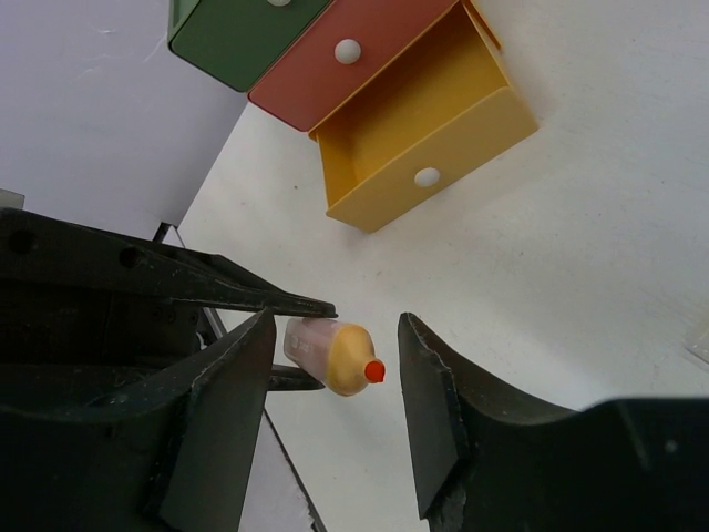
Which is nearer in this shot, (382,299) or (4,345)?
(4,345)

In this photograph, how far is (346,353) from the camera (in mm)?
138

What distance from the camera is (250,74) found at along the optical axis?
1.188 feet

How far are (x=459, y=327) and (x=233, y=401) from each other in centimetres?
27.4

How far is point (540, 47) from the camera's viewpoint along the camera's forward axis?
1.197ft

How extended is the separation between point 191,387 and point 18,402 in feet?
0.305

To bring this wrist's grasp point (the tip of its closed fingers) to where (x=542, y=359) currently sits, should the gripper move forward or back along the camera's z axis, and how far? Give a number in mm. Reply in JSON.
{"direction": "forward", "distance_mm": 149}

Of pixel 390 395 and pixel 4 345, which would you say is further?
pixel 390 395

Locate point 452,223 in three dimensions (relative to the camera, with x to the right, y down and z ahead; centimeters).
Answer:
(8.5, -4.3, 37.9)

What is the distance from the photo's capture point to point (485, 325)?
33.3cm

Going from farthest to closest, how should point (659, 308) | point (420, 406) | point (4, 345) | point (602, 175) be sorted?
point (602, 175), point (659, 308), point (4, 345), point (420, 406)

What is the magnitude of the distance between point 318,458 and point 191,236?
468 mm

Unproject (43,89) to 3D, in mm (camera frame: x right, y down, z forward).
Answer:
(-440, -259, 606)

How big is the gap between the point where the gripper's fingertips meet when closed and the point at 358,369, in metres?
0.021

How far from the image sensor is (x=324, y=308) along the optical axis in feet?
0.584

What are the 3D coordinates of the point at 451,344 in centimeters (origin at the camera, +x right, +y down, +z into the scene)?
(7.8, 5.7, 34.9)

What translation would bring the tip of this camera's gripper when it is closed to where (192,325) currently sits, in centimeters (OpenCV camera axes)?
(-7.5, 1.0, 6.7)

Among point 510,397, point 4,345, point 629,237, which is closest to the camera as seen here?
point 510,397

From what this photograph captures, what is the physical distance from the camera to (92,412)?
0.197 ft

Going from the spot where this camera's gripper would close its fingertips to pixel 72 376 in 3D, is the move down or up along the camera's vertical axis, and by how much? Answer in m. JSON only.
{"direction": "down", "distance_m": 0.018}

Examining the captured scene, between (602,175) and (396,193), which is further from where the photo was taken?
(396,193)

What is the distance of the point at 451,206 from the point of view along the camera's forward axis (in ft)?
1.260

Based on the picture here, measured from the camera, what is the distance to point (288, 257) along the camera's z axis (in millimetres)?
526

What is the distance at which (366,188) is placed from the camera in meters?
0.373

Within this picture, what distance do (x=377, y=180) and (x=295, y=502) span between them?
312 millimetres

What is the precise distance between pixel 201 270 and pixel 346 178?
303 millimetres

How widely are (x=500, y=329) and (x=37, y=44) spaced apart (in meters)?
0.688
